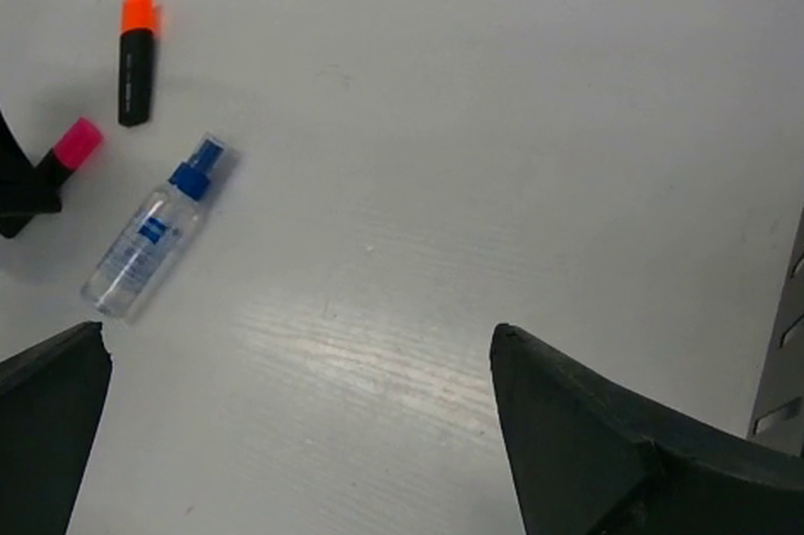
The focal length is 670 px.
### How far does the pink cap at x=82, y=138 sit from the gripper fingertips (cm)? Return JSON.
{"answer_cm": 38.3}

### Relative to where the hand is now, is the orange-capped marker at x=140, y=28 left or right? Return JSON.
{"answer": "left"}

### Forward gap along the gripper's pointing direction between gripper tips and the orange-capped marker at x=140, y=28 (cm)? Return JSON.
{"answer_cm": 36.2}

